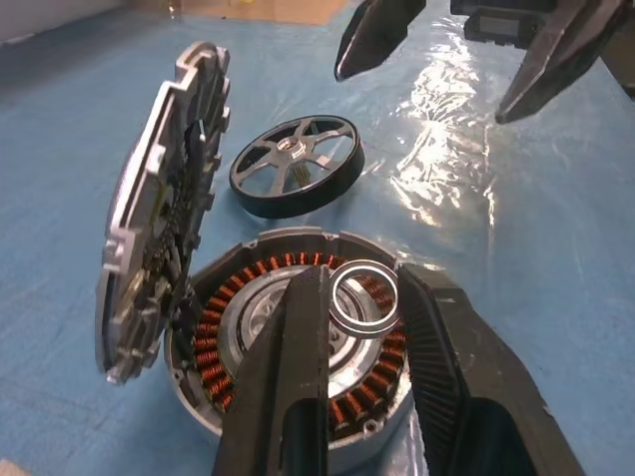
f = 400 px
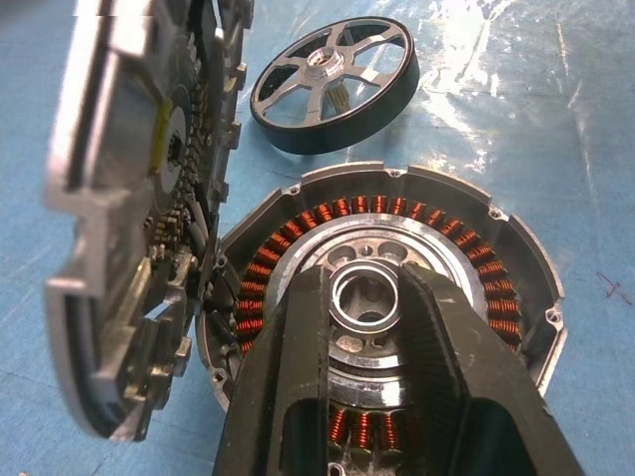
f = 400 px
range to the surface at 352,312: 4.1 inches
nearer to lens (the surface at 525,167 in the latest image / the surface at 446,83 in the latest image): the surface at 525,167 in the latest image
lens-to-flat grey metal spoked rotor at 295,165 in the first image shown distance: 9.2 inches
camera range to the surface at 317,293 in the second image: 3.2 inches
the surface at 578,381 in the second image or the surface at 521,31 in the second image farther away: the surface at 521,31 in the second image
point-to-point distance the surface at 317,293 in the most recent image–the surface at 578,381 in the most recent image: 3.5 inches
